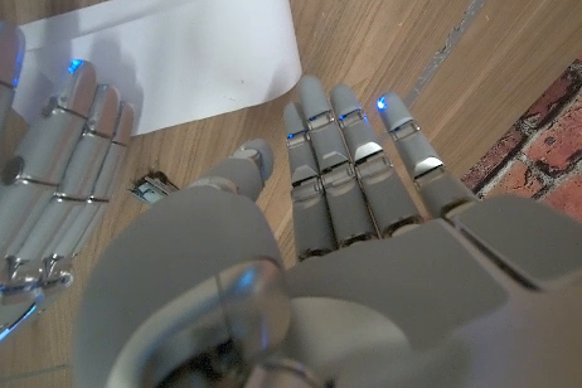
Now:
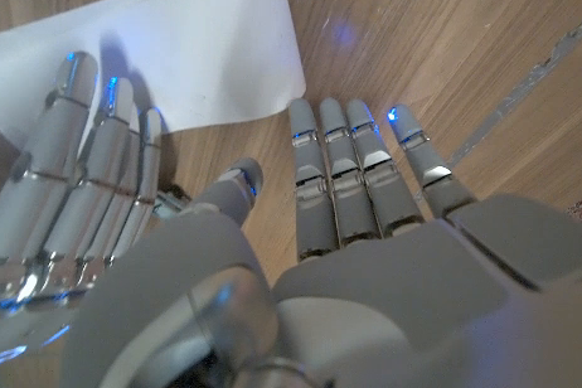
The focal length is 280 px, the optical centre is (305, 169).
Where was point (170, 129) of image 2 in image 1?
[156, 120]
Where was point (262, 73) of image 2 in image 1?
[235, 67]
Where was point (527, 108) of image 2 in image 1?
[435, 85]
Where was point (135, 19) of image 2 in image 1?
[129, 27]
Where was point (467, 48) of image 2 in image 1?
[388, 41]
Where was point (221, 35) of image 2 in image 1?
[201, 38]
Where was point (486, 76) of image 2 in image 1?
[404, 61]
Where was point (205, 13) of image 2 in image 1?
[189, 20]
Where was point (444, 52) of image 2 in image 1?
[372, 45]
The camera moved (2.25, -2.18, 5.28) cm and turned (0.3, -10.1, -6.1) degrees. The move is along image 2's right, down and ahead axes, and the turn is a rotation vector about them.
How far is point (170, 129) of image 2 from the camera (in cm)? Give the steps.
In image 1: (156, 120)
Lens distortion: small
Corrected for the turn = (156, 120) rotated by (-0.3, 10.1, 6.1) degrees = (220, 113)
Disparity in x = 220 − 170 = 50 px
Pixels from centre = 220 − 305 = -85 px
Depth = (focal length × move right − pixels from centre × move ahead) / disparity = (280 × 2.25 − (-85) × 5.28) / 50 = (630 − (-448.8)) / 50 = 1078.8 / 50 = 21.6 cm
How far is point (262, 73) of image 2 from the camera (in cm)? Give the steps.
In image 1: (235, 67)
Lens distortion: small, but non-square pixels can throw off triangulation
Depth ≈ 20.2 cm
